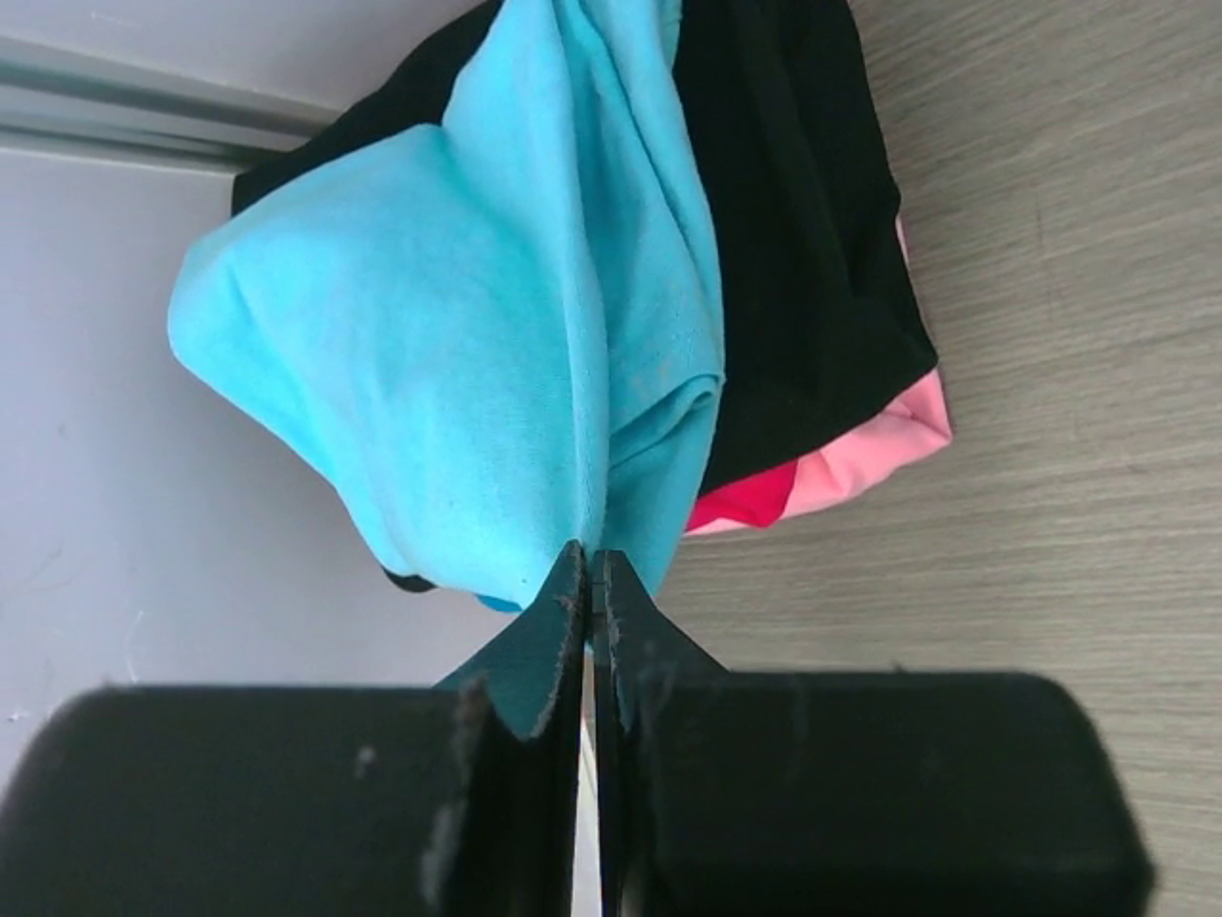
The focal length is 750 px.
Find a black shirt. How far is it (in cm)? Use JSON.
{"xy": [793, 211], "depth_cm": 22.3}
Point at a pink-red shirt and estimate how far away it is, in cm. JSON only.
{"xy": [839, 459], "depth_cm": 27.9}
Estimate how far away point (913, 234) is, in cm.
28.5
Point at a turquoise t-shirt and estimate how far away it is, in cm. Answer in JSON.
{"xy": [459, 325], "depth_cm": 21.2}
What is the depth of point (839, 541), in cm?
32.7
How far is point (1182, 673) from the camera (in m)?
0.27
